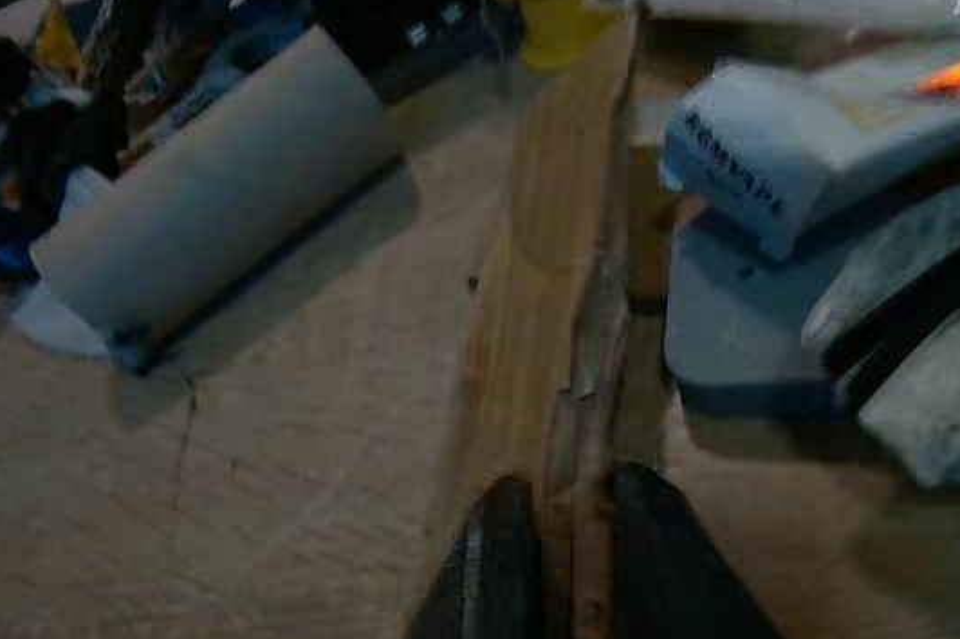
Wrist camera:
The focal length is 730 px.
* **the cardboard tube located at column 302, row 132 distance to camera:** 0.219 metres
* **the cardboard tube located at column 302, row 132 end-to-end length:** 0.106 metres
